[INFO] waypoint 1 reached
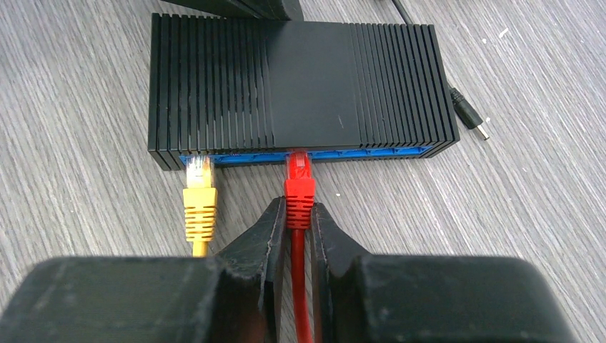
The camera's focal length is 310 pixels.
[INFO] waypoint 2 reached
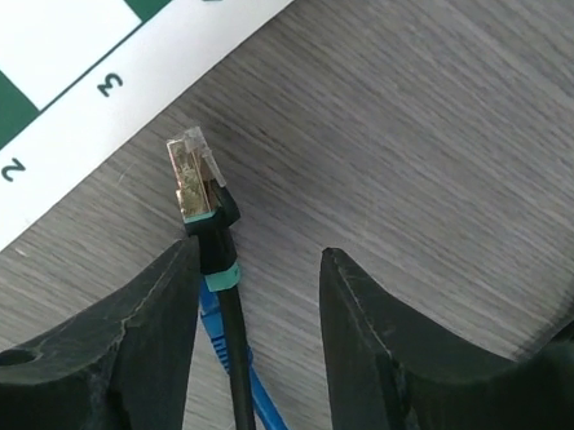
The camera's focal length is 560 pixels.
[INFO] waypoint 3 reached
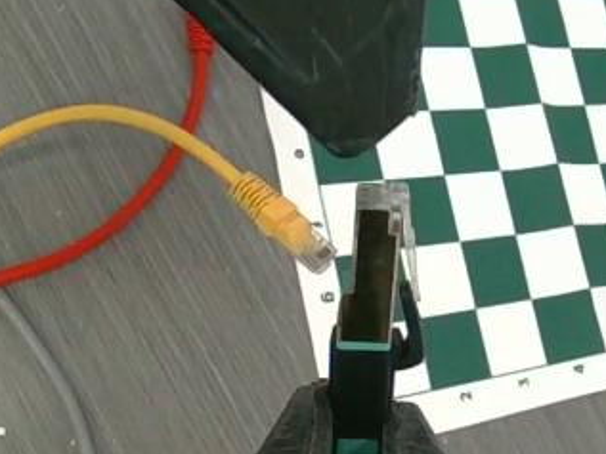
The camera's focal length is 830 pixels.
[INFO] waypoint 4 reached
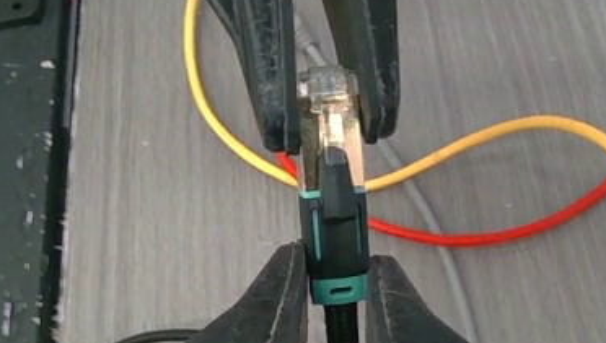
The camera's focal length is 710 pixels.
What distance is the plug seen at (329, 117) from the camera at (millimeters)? Approximately 125 millimetres.
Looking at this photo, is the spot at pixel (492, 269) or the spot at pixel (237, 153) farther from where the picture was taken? The spot at pixel (237, 153) is the farther one.
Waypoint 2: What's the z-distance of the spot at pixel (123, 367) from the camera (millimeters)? Maybe 72 millimetres.
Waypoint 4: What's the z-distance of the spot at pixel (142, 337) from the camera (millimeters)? Roughly 378 millimetres.
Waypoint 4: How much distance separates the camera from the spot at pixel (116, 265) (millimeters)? Looks like 402 millimetres.
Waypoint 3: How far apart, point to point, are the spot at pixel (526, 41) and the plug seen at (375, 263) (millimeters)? It comes to 405 millimetres.
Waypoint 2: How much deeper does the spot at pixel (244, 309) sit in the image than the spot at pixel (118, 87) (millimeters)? Close to 31 millimetres.
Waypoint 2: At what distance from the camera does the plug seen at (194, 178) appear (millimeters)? It's about 151 millimetres away.
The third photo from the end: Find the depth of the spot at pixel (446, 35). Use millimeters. Looks like 161 millimetres.
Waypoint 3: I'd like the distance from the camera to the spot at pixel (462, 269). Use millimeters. 435 millimetres or so.
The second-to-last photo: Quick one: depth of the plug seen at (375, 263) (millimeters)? Close to 126 millimetres.
